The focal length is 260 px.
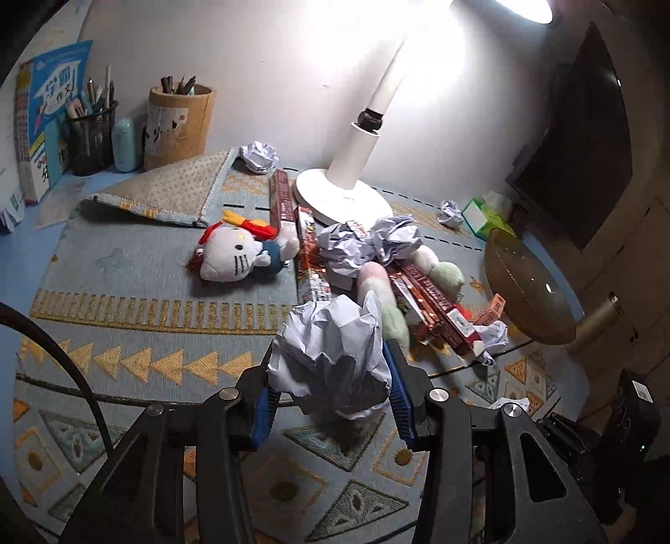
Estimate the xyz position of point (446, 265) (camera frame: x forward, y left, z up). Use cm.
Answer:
(25.1, -12.0, 1.4)

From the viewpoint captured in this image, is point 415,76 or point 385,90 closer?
point 385,90

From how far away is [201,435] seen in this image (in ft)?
0.18

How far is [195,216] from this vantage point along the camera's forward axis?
243 mm

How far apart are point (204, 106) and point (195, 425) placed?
33.0 cm

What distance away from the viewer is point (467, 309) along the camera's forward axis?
334 mm

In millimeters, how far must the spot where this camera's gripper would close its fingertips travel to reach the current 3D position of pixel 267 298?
111

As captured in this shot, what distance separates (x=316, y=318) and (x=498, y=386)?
30.3 cm

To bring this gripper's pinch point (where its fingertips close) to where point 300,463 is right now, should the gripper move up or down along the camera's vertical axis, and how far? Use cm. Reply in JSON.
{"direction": "down", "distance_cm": 9.1}

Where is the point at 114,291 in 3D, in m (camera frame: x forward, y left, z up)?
(0.162, 0.186, -0.010)

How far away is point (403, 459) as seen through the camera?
16.7 centimetres

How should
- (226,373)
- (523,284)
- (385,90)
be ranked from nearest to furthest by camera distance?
(226,373) < (385,90) < (523,284)

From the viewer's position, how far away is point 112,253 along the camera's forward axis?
0.591 ft

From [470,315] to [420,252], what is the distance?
138mm

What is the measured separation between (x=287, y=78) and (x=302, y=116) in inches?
2.85

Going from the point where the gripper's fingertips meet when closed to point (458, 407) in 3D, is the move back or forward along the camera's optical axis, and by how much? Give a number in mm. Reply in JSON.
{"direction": "back", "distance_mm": 65}

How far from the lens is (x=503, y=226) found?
535mm

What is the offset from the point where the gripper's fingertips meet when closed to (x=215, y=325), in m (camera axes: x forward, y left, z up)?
(0.057, 0.092, -0.002)

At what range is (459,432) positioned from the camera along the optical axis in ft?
0.18

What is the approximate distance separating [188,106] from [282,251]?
21.9 centimetres

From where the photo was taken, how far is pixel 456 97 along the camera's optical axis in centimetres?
35.0

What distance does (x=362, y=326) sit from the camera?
0.08 metres

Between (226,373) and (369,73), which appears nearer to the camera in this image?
(226,373)

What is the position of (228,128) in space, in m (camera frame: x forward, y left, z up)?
(0.325, 0.160, 0.232)

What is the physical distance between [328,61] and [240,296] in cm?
35.1

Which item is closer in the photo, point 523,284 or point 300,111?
point 300,111

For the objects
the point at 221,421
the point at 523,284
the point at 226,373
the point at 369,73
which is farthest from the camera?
the point at 523,284
